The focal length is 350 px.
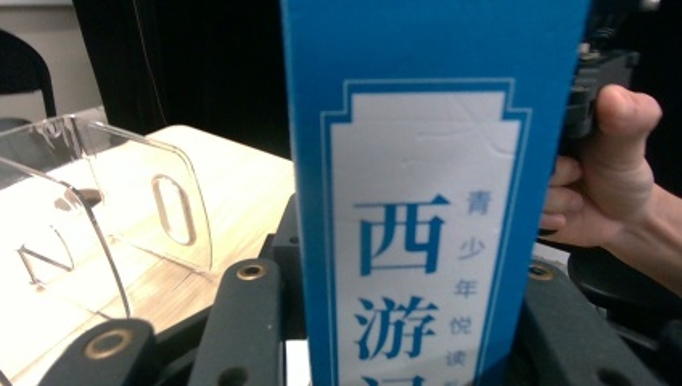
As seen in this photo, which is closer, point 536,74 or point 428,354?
point 536,74

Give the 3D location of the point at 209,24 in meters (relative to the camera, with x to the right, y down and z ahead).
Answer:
(-0.451, -0.578, 1.191)

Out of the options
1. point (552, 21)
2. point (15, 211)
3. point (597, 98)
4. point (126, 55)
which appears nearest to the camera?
point (552, 21)

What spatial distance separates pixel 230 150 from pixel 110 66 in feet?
3.66

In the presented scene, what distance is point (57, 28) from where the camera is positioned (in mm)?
1365

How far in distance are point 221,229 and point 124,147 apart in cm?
15.5

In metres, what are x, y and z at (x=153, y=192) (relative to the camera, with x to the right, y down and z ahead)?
(-0.177, -0.001, 0.327)

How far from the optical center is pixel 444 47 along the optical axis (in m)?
0.04

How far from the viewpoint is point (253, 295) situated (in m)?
0.07

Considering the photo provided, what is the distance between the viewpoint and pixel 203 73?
129.2 cm

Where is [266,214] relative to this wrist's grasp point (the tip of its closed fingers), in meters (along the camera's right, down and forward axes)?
(-0.110, 0.021, 0.355)

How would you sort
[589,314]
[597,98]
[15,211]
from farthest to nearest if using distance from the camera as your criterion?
[15,211] → [597,98] → [589,314]

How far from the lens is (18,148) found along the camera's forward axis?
0.930 ft

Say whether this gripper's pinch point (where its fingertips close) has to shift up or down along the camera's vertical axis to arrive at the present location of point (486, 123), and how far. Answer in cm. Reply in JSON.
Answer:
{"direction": "up", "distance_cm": 1.7}

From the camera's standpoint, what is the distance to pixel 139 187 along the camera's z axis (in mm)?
333

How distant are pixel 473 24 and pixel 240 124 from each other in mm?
1347

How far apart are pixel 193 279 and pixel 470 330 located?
1.154ft

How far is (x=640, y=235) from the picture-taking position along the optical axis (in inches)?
9.53

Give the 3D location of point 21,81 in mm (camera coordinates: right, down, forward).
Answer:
(-723, -254, 785)

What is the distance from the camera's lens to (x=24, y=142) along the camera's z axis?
28.7 cm

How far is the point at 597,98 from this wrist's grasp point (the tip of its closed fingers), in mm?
141

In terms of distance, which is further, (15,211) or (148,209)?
(148,209)

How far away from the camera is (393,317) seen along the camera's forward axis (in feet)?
0.20

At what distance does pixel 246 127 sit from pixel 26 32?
889mm

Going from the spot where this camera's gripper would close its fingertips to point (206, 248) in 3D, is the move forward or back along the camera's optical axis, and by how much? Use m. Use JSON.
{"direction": "forward", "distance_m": 0.231}

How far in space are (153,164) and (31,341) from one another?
0.563 ft

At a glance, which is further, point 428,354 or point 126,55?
point 126,55
